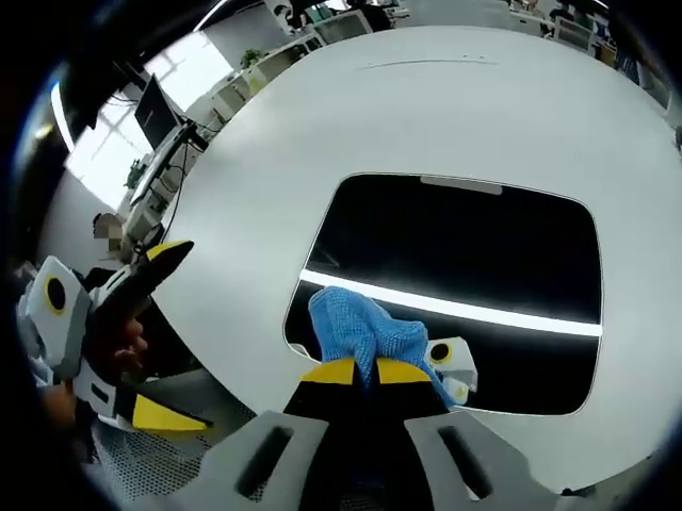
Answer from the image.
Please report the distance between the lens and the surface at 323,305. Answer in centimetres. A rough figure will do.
13 cm
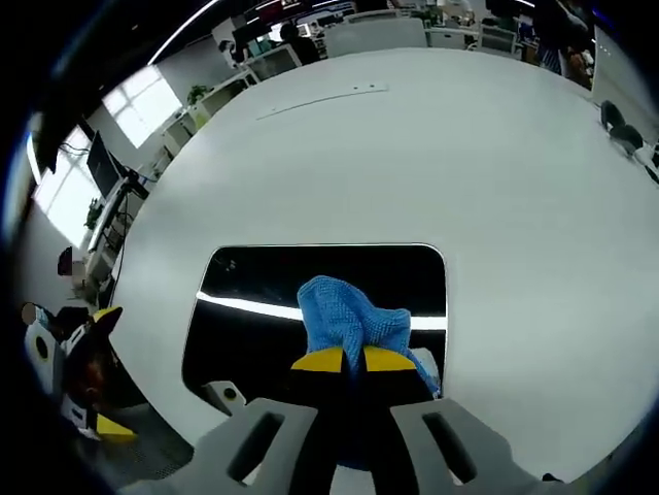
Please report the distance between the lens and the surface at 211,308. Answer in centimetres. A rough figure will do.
18 cm
